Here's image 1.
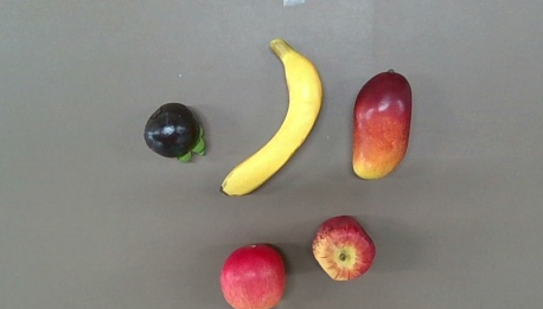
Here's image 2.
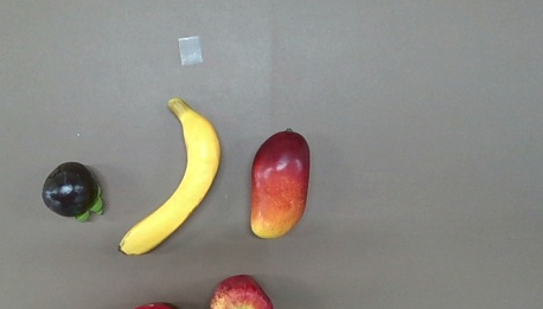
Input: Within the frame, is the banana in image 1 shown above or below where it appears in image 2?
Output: Above.
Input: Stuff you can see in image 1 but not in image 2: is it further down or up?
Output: Down.
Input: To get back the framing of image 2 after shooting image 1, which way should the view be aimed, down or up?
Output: Up.
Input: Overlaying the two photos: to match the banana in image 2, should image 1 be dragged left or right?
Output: Left.
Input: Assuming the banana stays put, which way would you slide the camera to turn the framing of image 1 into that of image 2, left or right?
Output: Right.
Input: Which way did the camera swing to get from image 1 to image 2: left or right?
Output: Right.
